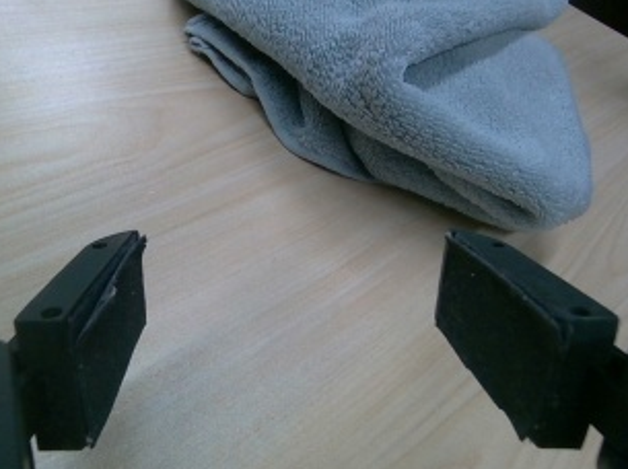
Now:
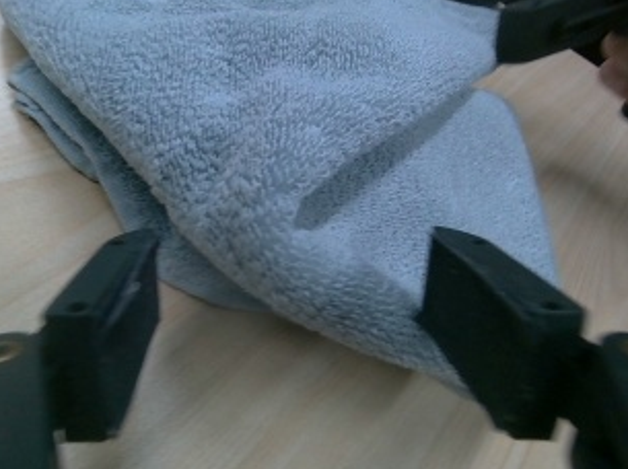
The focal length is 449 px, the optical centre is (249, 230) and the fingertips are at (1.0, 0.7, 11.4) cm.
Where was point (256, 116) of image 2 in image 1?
[374, 28]
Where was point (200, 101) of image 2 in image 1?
[338, 21]
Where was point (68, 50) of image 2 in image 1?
out of view
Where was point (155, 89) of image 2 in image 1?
[306, 15]
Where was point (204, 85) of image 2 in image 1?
[339, 13]
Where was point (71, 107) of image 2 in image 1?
[237, 40]
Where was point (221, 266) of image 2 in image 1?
[352, 115]
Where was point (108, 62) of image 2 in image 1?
[273, 2]
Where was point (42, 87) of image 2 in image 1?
[212, 31]
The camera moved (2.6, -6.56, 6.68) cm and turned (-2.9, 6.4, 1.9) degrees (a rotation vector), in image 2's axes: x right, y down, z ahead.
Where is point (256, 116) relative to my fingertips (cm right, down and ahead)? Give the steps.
Same point in image 1: (374, 28)
Lens distortion: small
Without the rotation = (374, 28) rotated by (2.9, -6.4, -1.9) degrees = (317, 2)
Parallax in y = 2 - 116 = -114 px
Pixels from centre = 2 - 230 = -228 px
Depth = (focal length × move down - pixels from centre × move ahead) / parallax = (449 × (-6.56) - (-228) × 6.68) / (-114) = (-2945.44 - (-1523.04)) / (-114) = -1422.4 / (-114) = 12.5 cm
Right of the camera = (x - centre x) × depth / focal length = (256 - 249) × 12.5 / 449 = 0.2 cm
Down from the camera = (y - centre y) × depth / focal length = (116 - 230) × 12.5 / 449 = -3.2 cm
Offset = (right, down, depth) - fingertips = (0.2, -3.2, 12.5) - (1.0, 0.7, 11.4) = (-0.8, -3.9, 1.1) cm
Between the fingers? no
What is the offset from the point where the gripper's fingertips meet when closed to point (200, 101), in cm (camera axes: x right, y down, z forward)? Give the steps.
Same point in image 1: (338, 21)
Lens distortion: small
Without the rotation = (338, 21) rotated by (2.9, -6.4, -1.9) degrees = (281, -6)
Parallax in y = -6 - 101 = -107 px
Pixels from centre = -6 - 230 = -236 px
Depth = (focal length × move down - pixels from centre × move ahead) / parallax = (449 × (-6.56) - (-236) × 6.68) / (-107) = (-2945.44 - (-1576.48)) / (-107) = -1368.96 / (-107) = 12.8 cm
Right of the camera = (x - centre x) × depth / focal length = (200 - 249) × 12.8 / 449 = -1.4 cm
Down from the camera = (y - centre y) × depth / focal length = (101 - 230) × 12.8 / 449 = -3.7 cm
Offset = (right, down, depth) - fingertips = (-1.4, -3.7, 12.8) - (1.0, 0.7, 11.4) = (-2.4, -4.4, 1.4) cm
Between the fingers? no
